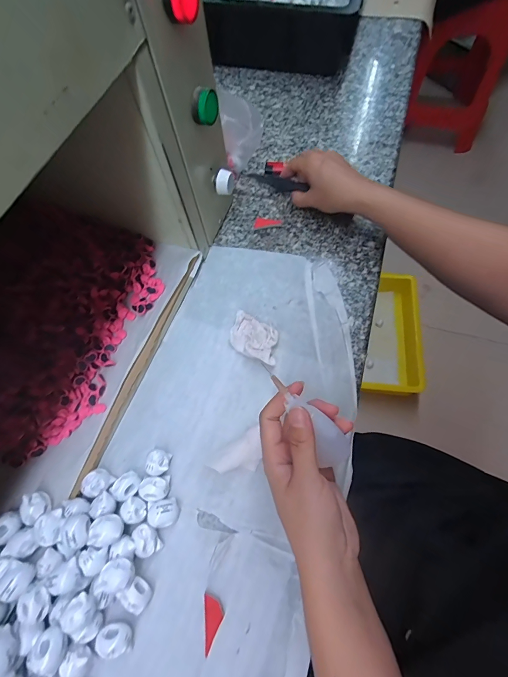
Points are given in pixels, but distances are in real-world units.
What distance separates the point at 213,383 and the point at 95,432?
122 millimetres

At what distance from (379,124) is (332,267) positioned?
0.976ft

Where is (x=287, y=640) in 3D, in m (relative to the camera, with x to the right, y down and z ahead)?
(0.026, 0.236, 0.256)

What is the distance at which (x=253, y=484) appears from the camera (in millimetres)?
298

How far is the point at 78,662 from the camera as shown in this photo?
241mm

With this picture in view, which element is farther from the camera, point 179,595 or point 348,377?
point 348,377

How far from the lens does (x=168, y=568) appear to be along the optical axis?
0.275 m

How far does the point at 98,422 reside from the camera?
1.049 feet

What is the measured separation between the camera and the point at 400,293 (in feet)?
3.603

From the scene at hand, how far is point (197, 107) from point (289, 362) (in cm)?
25.4

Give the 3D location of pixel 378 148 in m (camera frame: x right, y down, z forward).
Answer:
(0.189, -0.288, 0.495)

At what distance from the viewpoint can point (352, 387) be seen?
33.3cm

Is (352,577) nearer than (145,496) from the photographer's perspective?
Yes

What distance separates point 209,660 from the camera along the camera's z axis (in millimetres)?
249

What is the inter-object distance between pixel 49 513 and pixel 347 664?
0.244m

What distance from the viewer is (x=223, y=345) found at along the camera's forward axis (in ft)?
1.182

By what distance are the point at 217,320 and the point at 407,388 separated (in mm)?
874

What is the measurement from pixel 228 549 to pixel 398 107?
26.16 inches

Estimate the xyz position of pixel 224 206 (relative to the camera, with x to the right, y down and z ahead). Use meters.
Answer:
(-0.040, -0.176, 0.436)

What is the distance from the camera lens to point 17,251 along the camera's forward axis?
38.6 cm

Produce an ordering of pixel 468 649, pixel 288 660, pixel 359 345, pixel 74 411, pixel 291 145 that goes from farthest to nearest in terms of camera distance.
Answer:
pixel 291 145, pixel 359 345, pixel 74 411, pixel 288 660, pixel 468 649

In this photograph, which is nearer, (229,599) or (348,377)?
(229,599)

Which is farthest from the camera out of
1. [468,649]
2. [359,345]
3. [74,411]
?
[359,345]
